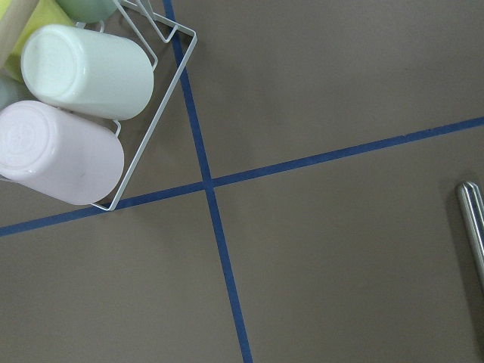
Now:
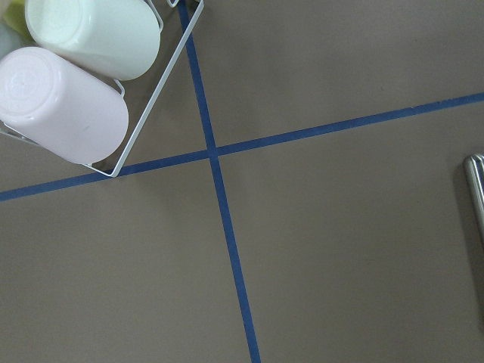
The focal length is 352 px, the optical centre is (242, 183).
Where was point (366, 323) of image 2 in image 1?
[363, 351]
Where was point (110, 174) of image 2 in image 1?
[107, 208]
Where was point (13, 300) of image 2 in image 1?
[14, 334]
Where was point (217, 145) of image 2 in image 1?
[212, 177]
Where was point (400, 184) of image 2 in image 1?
[394, 212]
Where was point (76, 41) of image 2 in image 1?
[72, 93]
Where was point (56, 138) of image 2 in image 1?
[53, 186]
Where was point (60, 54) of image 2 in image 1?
[56, 106]
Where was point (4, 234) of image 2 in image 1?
[5, 269]
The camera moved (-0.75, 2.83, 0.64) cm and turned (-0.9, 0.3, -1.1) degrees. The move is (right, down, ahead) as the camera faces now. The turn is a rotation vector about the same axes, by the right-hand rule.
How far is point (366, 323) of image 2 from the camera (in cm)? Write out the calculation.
In image 1: (363, 351)
Lens distortion: small
With the camera's turn undone = (363, 351) rotated by (0.9, -0.3, 1.1) degrees = (357, 346)
Parallax in y = 346 - 323 = 23 px
Pixels from centre = 346 - 183 = 163 px
Depth = (focal length * move down - pixels from centre * move ahead) / parallax = (352 * 2.83 - 163 * 0.64) / 23 = (996.16 - 104.32) / 23 = 891.84 / 23 = 38.8 cm
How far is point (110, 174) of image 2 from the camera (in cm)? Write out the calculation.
In image 1: (107, 208)
Lens distortion: small
With the camera's turn undone = (107, 208) rotated by (0.9, -0.3, 1.1) degrees = (105, 200)
Parallax in y = 200 - 174 = 26 px
Pixels from centre = 200 - 183 = 17 px
Depth = (focal length * move down - pixels from centre * move ahead) / parallax = (352 * 2.83 - 17 * 0.64) / 26 = (996.16 - 10.88) / 26 = 985.28 / 26 = 37.9 cm
